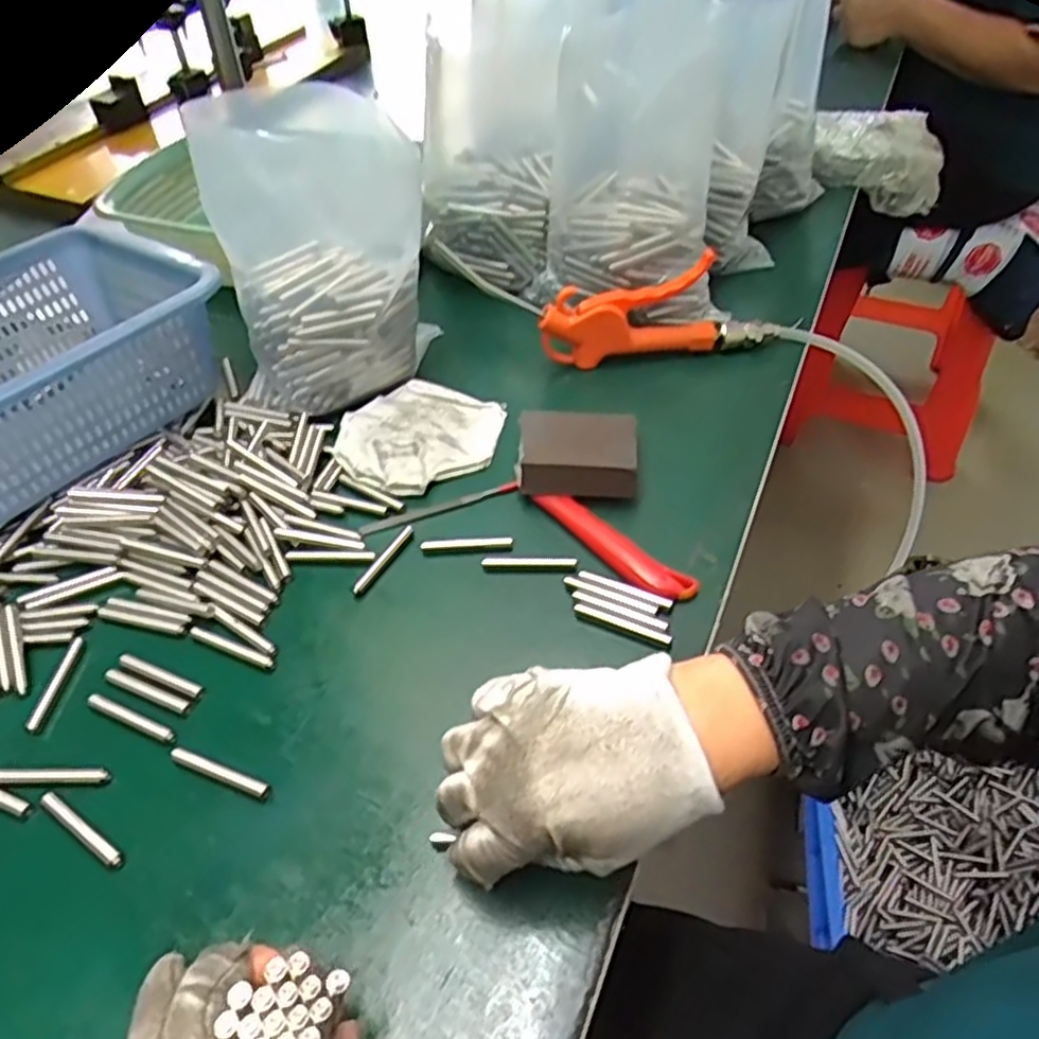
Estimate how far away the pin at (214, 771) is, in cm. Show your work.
Opposite edges: (170, 751), (268, 794)
True size ≈ 5.4 cm
Size in the image = √((268 − 170)² + (794 − 751)²) = 107 px
Focal length ≈ 740 px
Distance from the camera = focal length × true size / size in the image = 740 × 5.4 / 107 = 37.3 cm
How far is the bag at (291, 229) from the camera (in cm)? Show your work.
Opposite edges: (286, 86), (366, 398)
True size ≈ 22.4 cm
Size in the image = √((366 − 286)² + (398 − 86)²) = 322 px
Distance from the camera = focal length × true size / size in the image = 740 × 22.4 / 322 = 51.5 cm
